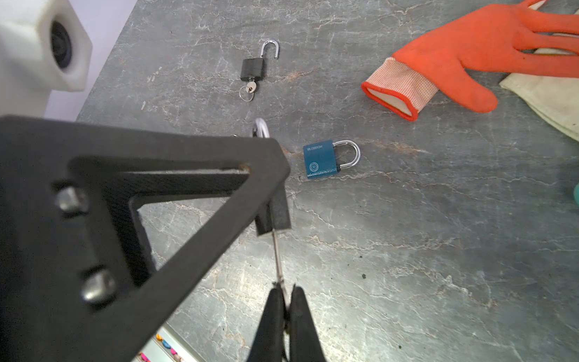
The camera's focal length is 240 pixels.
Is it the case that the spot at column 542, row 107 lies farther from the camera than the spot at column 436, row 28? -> No
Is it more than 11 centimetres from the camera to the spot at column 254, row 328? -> Yes
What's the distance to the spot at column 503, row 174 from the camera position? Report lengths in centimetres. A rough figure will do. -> About 22 centimetres.
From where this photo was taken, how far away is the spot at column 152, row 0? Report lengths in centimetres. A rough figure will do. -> It's roughly 45 centimetres from the lens.
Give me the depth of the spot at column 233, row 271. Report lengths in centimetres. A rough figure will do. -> The depth is 29 centimetres.
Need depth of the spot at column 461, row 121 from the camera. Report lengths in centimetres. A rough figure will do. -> Looks like 24 centimetres.
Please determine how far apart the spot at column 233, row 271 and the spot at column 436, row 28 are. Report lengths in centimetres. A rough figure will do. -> About 36 centimetres.
